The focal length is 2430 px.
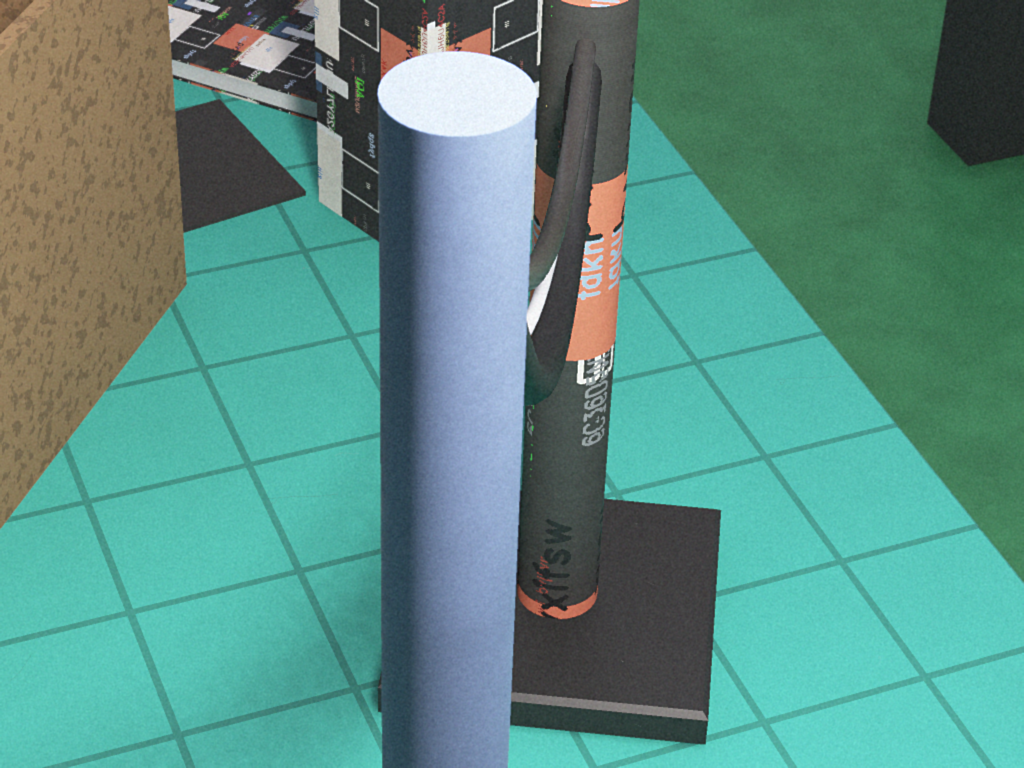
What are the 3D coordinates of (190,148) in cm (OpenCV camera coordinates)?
(-13.6, -10.0, 102.9)

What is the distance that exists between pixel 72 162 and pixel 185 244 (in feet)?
0.488

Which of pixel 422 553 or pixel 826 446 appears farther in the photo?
pixel 826 446

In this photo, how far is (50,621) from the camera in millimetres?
809

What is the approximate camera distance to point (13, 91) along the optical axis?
2.554ft

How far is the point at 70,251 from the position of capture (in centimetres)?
84.7

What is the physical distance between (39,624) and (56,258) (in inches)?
4.99

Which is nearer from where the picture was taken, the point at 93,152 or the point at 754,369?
the point at 93,152

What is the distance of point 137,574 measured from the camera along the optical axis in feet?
2.717

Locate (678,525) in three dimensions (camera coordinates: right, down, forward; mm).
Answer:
(57, 49, 833)

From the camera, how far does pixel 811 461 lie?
2.903ft

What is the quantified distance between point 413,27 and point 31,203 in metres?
0.171

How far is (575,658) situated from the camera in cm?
78.2

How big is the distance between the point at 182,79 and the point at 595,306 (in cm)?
41.1

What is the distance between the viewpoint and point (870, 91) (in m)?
2.298

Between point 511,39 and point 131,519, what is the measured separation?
23.8cm

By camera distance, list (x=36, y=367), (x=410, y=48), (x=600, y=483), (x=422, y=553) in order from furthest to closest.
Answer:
(x=410, y=48) → (x=36, y=367) → (x=600, y=483) → (x=422, y=553)

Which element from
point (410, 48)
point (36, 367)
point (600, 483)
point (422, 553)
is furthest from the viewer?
point (410, 48)

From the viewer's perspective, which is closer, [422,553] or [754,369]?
[422,553]

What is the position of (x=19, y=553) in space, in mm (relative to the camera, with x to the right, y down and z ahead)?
(-169, 58, 834)

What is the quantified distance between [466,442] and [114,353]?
1.895 ft

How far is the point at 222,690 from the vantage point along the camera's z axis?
2.582 feet

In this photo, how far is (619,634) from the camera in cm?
79.1
